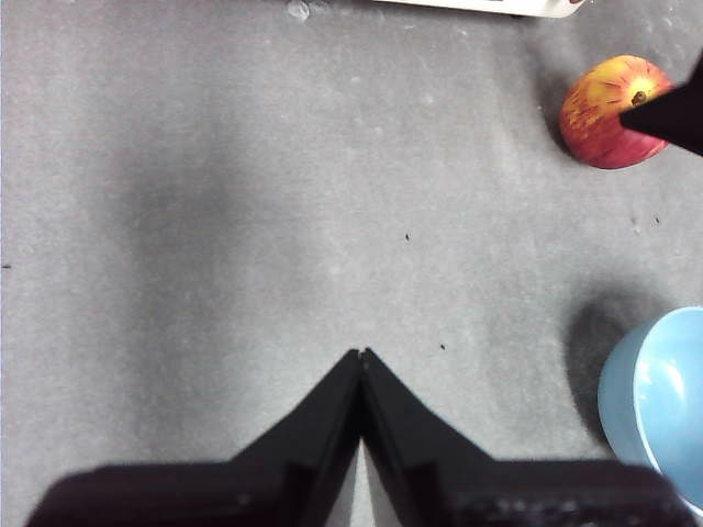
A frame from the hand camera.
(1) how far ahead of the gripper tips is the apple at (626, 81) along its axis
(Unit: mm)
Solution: 249 millimeters
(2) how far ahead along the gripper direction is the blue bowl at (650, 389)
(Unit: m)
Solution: 0.184 meters
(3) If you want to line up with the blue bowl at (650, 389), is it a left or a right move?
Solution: right
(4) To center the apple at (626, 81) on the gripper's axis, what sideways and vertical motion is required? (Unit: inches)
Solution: right by 6.9 inches, then up by 2.7 inches
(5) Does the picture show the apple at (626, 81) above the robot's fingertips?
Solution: yes
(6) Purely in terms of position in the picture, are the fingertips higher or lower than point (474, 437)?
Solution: higher
